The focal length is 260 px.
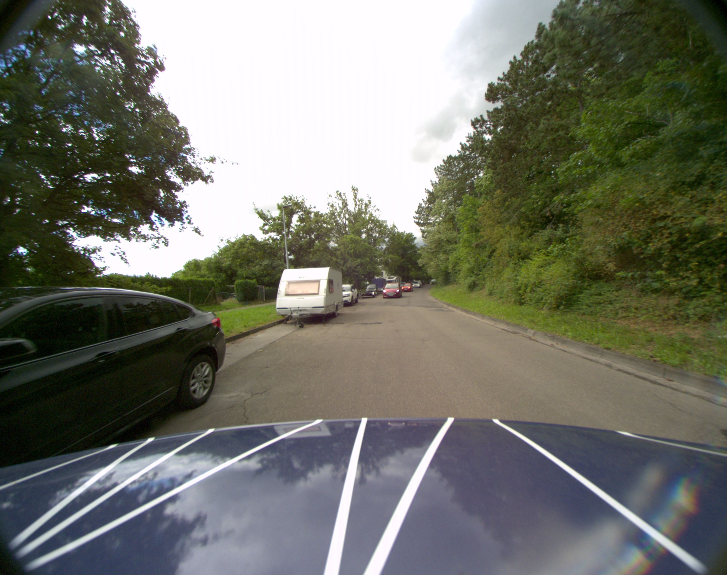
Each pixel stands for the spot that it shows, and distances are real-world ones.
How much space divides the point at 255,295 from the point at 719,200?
29715 mm

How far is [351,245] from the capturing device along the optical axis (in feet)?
130

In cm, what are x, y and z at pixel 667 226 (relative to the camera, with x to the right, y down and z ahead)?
(553, -115, 466)

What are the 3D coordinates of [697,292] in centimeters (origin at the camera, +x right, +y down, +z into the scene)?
(603, 3, 462)

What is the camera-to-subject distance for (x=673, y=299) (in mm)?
5034

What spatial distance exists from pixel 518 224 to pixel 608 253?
940cm

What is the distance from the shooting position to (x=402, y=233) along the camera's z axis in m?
66.9

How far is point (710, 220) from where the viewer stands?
178 inches

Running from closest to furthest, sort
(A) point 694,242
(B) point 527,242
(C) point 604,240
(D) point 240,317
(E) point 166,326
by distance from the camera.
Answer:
(E) point 166,326, (A) point 694,242, (C) point 604,240, (D) point 240,317, (B) point 527,242

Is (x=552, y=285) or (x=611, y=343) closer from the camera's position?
(x=611, y=343)

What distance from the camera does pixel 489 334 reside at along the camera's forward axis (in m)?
8.40

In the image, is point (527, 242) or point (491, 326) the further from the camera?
point (527, 242)

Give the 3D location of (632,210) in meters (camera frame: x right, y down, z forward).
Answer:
(5.26, -1.58, 5.02)

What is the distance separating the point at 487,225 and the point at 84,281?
17435 mm

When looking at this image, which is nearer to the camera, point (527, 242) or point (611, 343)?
point (611, 343)

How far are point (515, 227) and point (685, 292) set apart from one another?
34.0 ft

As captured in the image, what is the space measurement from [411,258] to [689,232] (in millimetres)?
60399

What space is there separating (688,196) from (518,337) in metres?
4.39

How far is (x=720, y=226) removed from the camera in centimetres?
435

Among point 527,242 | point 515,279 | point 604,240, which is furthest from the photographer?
point 527,242

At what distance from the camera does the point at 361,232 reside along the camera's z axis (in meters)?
50.5

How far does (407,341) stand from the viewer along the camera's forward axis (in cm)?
788

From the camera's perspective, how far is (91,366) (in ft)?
7.26
